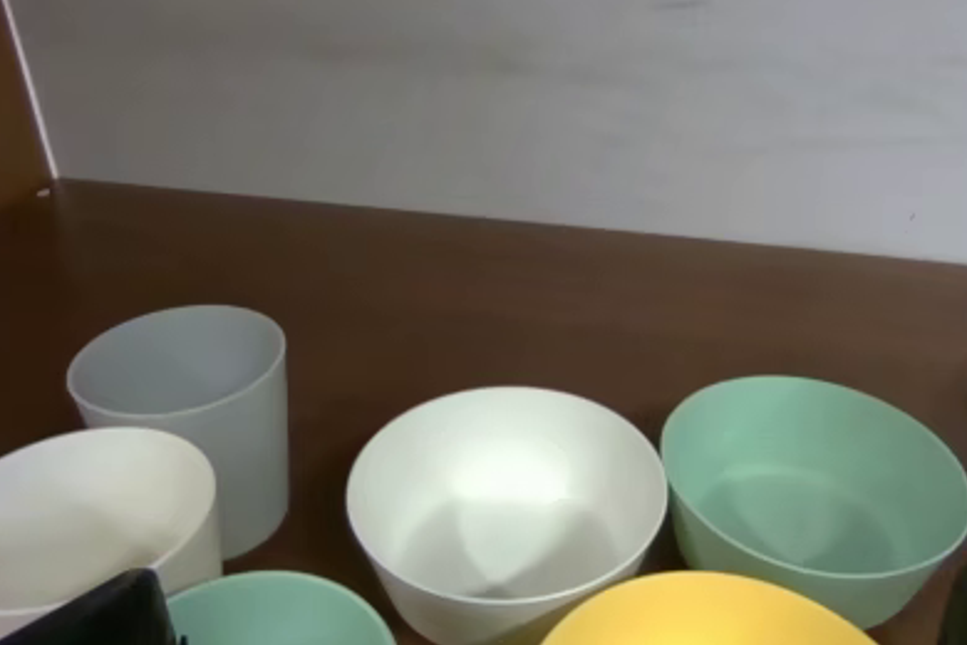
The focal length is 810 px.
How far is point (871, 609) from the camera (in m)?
0.281
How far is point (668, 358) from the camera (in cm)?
47.2
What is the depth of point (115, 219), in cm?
61.8
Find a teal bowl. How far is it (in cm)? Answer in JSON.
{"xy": [821, 492], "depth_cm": 36.6}
